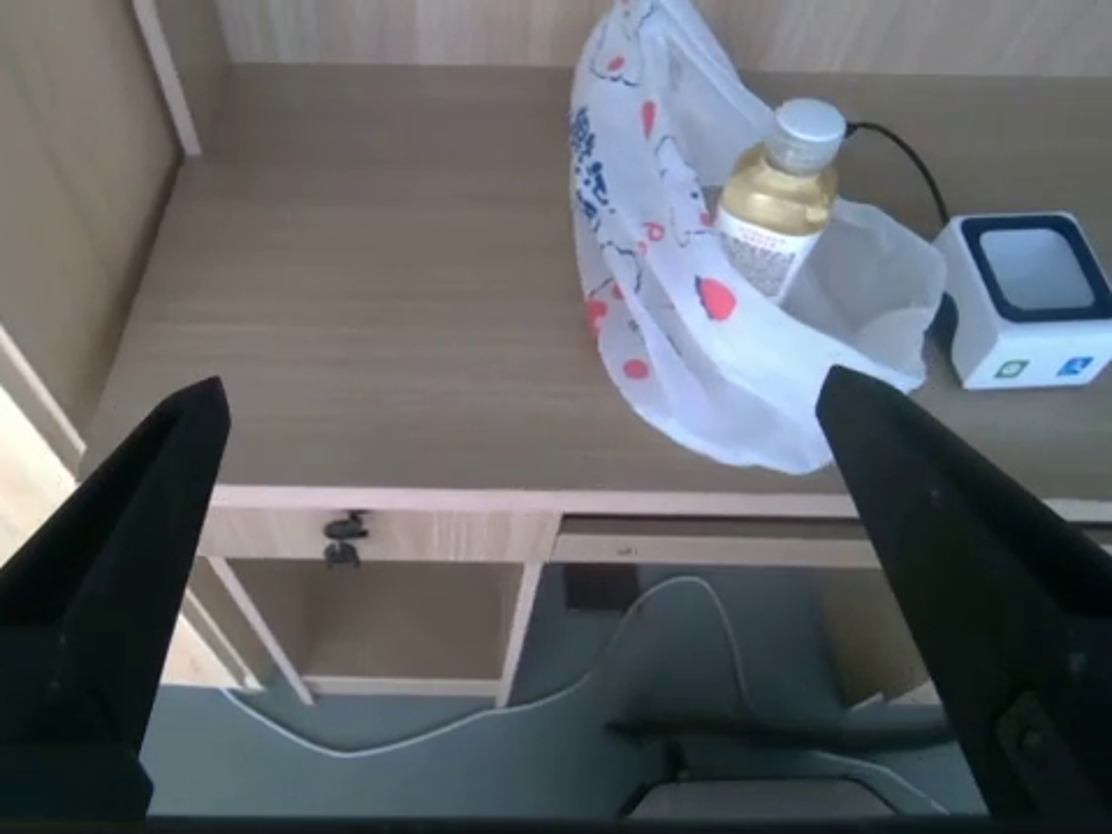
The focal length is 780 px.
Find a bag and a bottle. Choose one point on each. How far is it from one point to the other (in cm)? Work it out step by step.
Bag: pixel (719, 360), depth: about 42.2 cm
Bottle: pixel (777, 205), depth: about 39.2 cm
Offset in the image plane: about 7.9 cm
Depth offset = 42.2 - 39.2 = 3.0 cm
Straight-line distance = sqrt(offset in the image plane^2 + depth offset^2) = sqrt(7.9^2 + 3.0^2) = 8.5 cm
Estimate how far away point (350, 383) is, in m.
0.479
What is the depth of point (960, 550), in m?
0.093
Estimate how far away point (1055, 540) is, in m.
0.086
